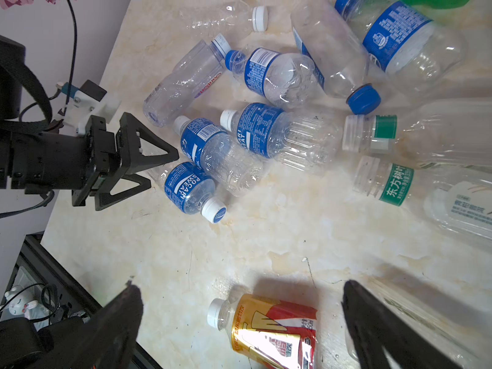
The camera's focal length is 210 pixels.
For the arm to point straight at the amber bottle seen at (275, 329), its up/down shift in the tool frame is 5.8 in down.
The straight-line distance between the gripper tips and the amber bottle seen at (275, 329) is 6.4 in.
